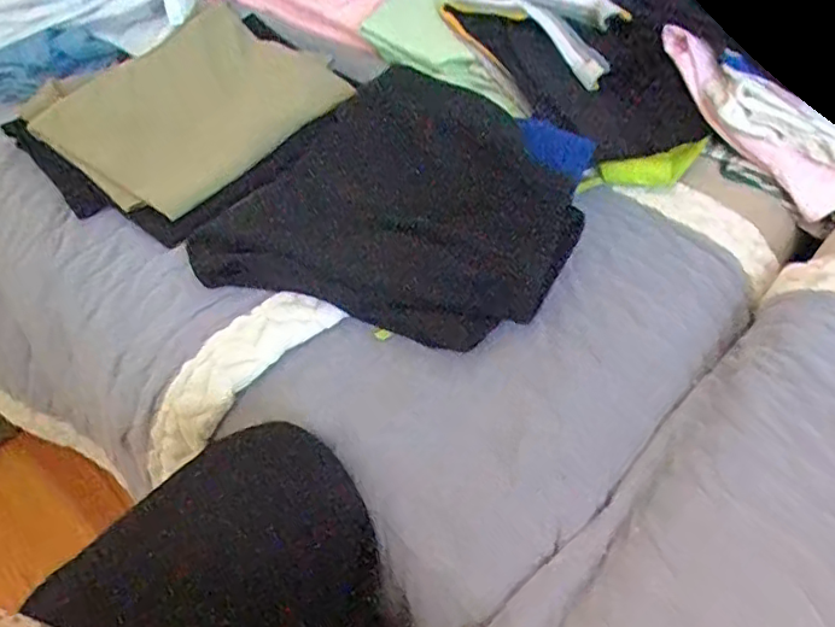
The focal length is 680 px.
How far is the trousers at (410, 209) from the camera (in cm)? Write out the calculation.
Opposite edges: (199, 227), (535, 317)
Real size: about 24.9 cm
Apparent size = sqrt((535 - 199)^2 + (317 - 227)^2) = 348 px
Distance from the camera = focal length * real size / apparent size = 680 * 24.9 / 348 = 48.7 cm
